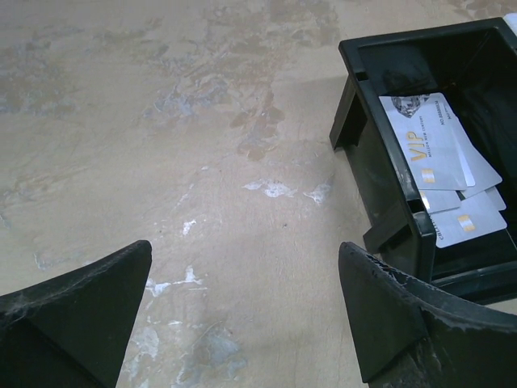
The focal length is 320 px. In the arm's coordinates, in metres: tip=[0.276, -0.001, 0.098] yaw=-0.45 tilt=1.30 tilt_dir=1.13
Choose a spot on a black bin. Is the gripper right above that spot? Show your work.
Black bin: pixel (465, 62)
Going straight down, the gripper lands at: (253, 284)
Offset right in the image ≈ 0.163 m
Offset up in the image ≈ 0.154 m
Image right, in the arm's axes = (cos(yaw), sin(yaw)) = (cos(-0.45), sin(-0.45)) = (0.900, -0.435)
Image up, in the arm's axes = (-sin(yaw), cos(yaw)) = (0.435, 0.900)
Move = offset right × image right + offset up × image up = 0.163 × (0.900, -0.435) + 0.154 × (0.435, 0.900) = (0.214, 0.068) m
New position = tip + move = (0.276, -0.001) + (0.214, 0.068) = (0.490, 0.067) m
Distance to move = √(0.214² + 0.068²) = 0.225 m
Lined up (within 0.02 m)? 0.225 ≥ 0.02, so no
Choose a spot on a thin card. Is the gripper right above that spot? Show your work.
Thin card: pixel (477, 218)
Going straight down, the gripper lands at: (253, 284)
Offset right in the image ≈ 0.153 m
Offset up in the image ≈ 0.039 m
Image right, in the arm's axes = (cos(yaw), sin(yaw)) = (cos(-0.45), sin(-0.45)) = (0.900, -0.435)
Image up, in the arm's axes = (-sin(yaw), cos(yaw)) = (0.435, 0.900)
Move = offset right × image right + offset up × image up = 0.153 × (0.900, -0.435) + 0.039 × (0.435, 0.900) = (0.155, -0.031) m
New position = tip + move = (0.276, -0.001) + (0.155, -0.031) = (0.431, -0.032) m
Distance to move = √(0.155² + (-0.031)²) = 0.158 m
Lined up (within 0.02 m)? 0.158 ≥ 0.02, so no
